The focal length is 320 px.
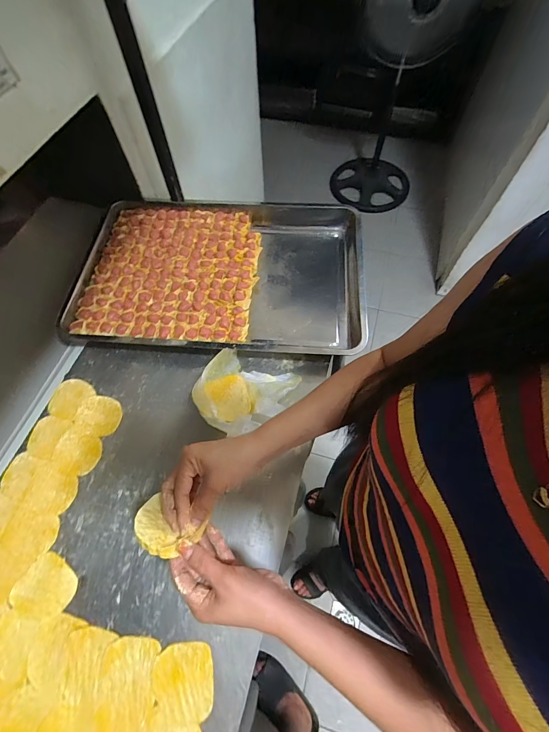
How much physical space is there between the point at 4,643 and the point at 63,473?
22.2 centimetres

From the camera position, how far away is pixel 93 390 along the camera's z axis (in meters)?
0.601

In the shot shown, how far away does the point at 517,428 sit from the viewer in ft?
0.617

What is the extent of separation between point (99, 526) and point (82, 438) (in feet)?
0.492

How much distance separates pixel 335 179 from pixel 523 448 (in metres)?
2.291

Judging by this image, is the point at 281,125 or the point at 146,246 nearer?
the point at 146,246

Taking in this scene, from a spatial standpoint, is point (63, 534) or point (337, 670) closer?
point (337, 670)

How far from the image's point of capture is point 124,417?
0.581 metres

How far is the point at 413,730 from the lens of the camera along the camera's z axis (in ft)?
0.845

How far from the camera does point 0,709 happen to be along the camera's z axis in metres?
0.409

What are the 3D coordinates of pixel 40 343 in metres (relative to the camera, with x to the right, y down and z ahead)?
(-0.549, -0.054, 0.758)

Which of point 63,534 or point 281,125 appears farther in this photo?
point 281,125

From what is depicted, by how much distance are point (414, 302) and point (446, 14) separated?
1041 mm

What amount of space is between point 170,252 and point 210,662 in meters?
0.719

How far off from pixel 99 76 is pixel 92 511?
744 mm

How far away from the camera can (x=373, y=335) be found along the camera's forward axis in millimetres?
1614

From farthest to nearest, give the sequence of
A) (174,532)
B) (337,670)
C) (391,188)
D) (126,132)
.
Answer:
(391,188), (126,132), (174,532), (337,670)

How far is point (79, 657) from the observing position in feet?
1.416

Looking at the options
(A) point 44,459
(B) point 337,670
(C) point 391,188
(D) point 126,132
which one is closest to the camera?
(B) point 337,670

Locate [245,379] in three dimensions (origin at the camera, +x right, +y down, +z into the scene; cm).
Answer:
(-5.2, 2.4, 57.2)

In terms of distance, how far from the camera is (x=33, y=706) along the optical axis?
0.410m

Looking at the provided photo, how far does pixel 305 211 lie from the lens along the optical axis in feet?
2.424

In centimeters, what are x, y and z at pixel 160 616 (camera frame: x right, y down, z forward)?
(-15.8, 34.8, 44.9)
